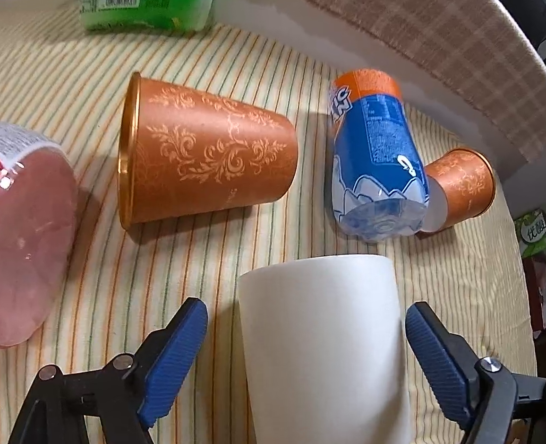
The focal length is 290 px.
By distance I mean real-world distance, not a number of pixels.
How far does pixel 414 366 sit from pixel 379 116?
188mm

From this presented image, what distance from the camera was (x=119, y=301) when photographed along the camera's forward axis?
0.427 ft

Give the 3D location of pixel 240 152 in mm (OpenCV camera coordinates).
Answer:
(-15, -31, 127)

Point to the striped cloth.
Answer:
[66, 83]

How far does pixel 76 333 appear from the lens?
0.372 feet

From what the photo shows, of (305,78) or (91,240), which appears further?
(305,78)

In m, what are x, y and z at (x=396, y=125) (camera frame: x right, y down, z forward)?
(0.084, -0.067, 0.181)

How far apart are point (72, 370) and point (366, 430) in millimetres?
136

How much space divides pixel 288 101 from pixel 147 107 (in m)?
0.165

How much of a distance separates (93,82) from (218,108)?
0.435 feet

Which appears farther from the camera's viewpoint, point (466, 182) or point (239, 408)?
point (466, 182)

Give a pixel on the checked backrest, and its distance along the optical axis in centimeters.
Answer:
(397, 13), 22.0 centimeters

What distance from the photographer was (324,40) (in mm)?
267

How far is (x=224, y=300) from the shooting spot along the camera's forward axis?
0.503 feet

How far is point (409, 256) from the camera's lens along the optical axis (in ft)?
0.740

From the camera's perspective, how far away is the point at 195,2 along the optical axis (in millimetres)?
183

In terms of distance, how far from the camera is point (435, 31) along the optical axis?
228 mm

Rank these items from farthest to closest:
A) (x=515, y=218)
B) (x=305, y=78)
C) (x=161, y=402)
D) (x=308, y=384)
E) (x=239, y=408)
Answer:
1. (x=515, y=218)
2. (x=305, y=78)
3. (x=239, y=408)
4. (x=308, y=384)
5. (x=161, y=402)

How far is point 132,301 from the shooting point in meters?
0.133
